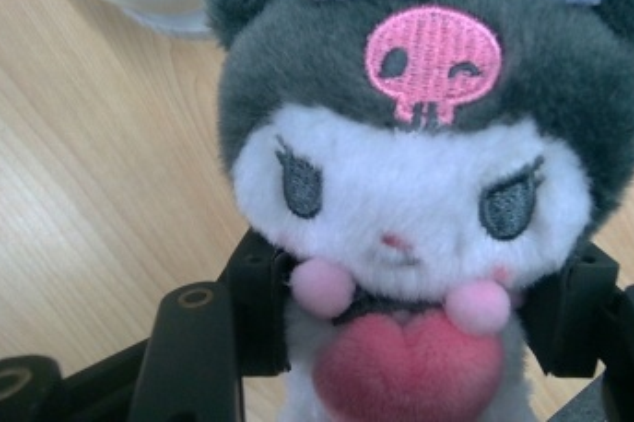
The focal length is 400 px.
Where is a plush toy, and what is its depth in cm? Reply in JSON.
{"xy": [434, 122], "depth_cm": 6.2}
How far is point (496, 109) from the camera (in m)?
0.061
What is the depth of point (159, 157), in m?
0.292
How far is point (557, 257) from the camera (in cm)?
7.0
